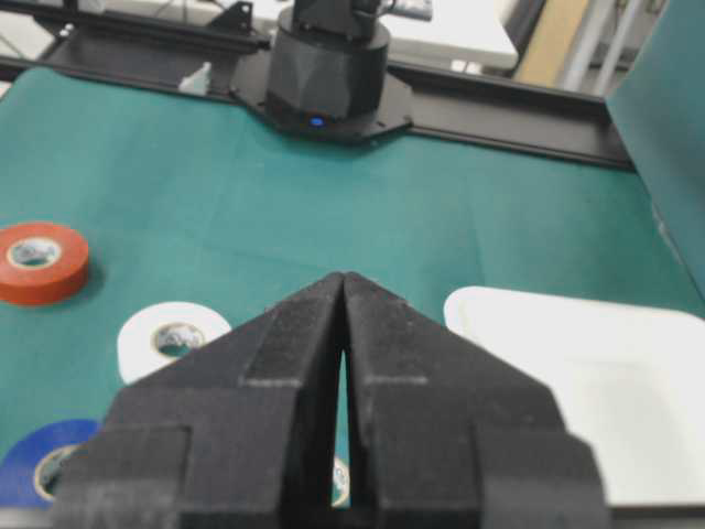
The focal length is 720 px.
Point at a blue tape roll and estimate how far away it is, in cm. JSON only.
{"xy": [18, 490], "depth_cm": 36.8}
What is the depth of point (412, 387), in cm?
9.0
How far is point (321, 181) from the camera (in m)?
0.679
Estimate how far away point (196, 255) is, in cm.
56.1
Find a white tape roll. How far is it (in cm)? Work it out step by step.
Position in the image: (177, 324)
Endpoints: (118, 357), (207, 308)
Size in the image = √((207 - 118)² + (357 - 308)²) = 102 px
Actual size ≈ 6.8 cm
Depth = focal length · actual size / size in the image = 720 · 6.8 / 102 = 48.0 cm
